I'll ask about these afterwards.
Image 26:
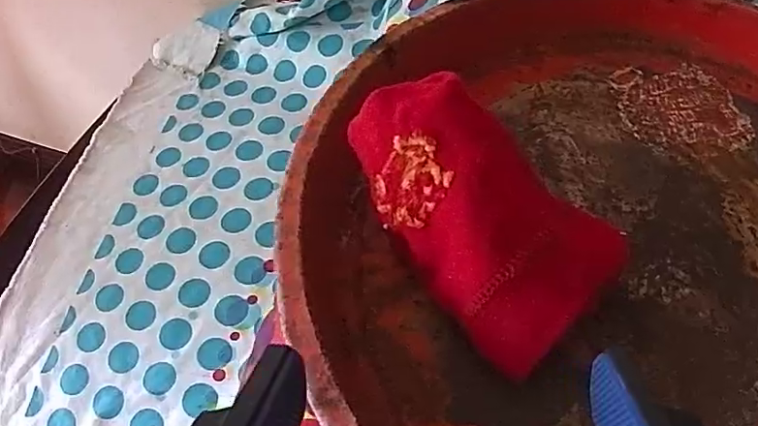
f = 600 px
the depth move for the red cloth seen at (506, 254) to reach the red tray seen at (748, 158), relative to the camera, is farther
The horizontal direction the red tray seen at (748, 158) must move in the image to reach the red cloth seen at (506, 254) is left.
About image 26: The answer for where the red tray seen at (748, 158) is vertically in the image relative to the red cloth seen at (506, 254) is up.
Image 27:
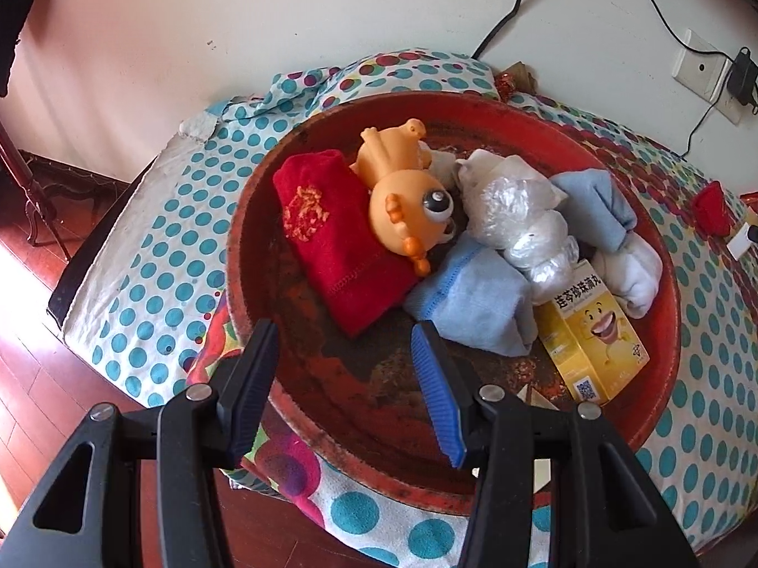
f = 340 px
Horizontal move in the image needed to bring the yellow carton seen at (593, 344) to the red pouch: left.
